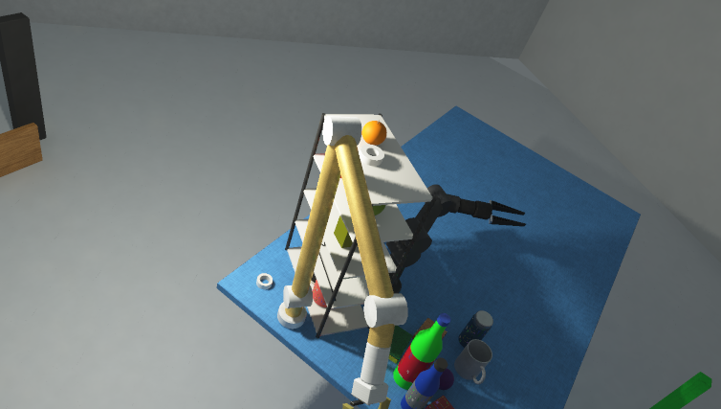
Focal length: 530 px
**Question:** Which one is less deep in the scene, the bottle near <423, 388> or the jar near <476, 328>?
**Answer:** the bottle

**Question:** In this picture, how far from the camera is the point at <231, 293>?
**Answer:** approximately 5.2 ft

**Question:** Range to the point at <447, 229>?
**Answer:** approximately 6.8 ft

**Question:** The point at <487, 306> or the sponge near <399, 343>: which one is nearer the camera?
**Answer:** the sponge near <399, 343>

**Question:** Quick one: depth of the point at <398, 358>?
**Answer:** approximately 5.1 ft

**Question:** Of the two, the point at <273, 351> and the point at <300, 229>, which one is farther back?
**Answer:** the point at <273, 351>

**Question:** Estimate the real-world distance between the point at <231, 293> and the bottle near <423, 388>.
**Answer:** approximately 2.0 ft

